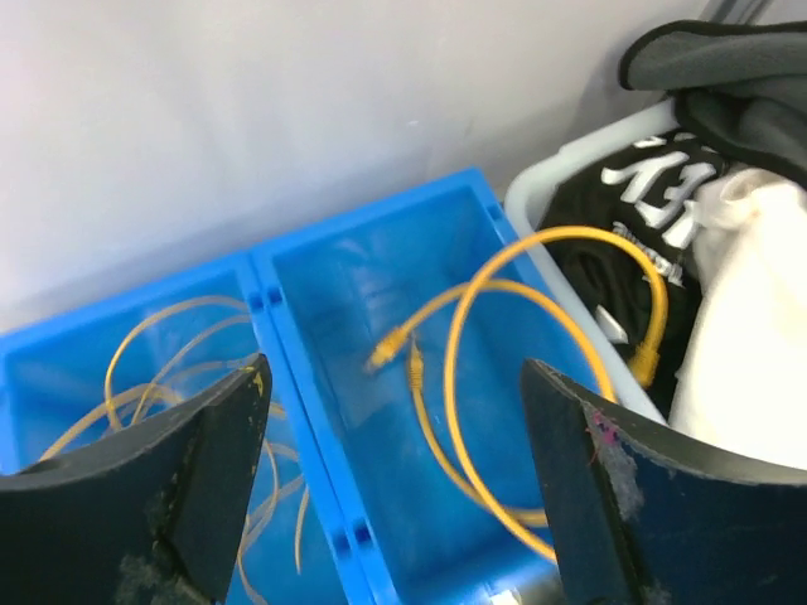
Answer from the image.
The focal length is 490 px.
how far is the hand from the yellow plug at (387, 347) at the finger tips
(Unit: inches)
Answer: approximately 8.2 inches
Estimate how much forward motion is left before the fingertips draw level with the blue plastic bin at (54, 362). (Unit: inches)
Answer: approximately 3.1 inches
how much do we shift the wrist sideways to center the fingers on the blue plastic bin at (54, 362)
(Unit: inches)
Answer: left 7.8 inches
